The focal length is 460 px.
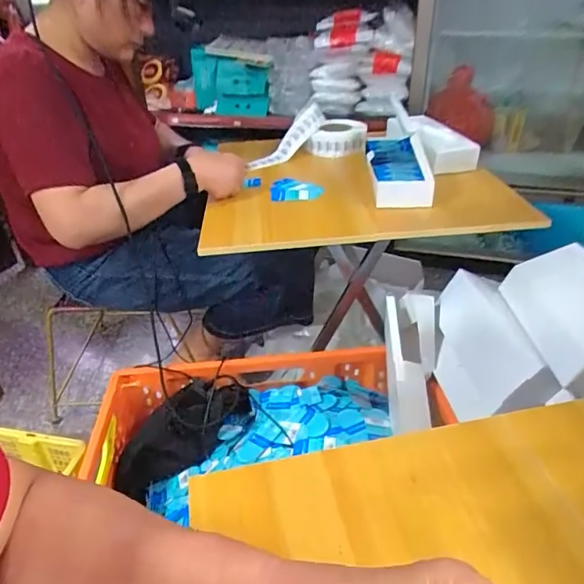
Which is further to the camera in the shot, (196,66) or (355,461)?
(196,66)

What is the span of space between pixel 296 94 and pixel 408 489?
1.517 meters

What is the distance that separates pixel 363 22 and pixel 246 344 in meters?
1.104

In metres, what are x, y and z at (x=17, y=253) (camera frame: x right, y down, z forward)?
(-1.033, -0.146, 1.733)

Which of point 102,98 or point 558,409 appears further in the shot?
point 102,98

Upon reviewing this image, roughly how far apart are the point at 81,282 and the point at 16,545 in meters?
0.719

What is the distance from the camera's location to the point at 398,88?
5.035 ft

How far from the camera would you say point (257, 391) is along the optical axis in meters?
0.914

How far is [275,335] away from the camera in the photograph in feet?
3.881

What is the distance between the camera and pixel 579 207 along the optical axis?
1.369 m

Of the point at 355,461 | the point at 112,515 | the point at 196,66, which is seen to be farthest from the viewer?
the point at 196,66

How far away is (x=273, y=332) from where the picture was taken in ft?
3.879

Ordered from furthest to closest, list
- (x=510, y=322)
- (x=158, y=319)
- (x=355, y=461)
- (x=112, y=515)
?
(x=158, y=319) → (x=510, y=322) → (x=355, y=461) → (x=112, y=515)

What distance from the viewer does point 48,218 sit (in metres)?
0.791

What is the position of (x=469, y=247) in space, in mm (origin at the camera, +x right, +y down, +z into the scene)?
(577, -144, 1498)

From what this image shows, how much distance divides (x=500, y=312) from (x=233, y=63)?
4.294ft

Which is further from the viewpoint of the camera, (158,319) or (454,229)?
(158,319)

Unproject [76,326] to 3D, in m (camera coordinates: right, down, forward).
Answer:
(-0.689, 0.111, 1.470)

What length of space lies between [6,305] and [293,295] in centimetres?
114.5

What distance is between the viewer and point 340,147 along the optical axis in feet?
3.513

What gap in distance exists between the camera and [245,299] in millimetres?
938

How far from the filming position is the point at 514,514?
14.35 inches

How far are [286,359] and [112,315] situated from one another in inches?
31.40
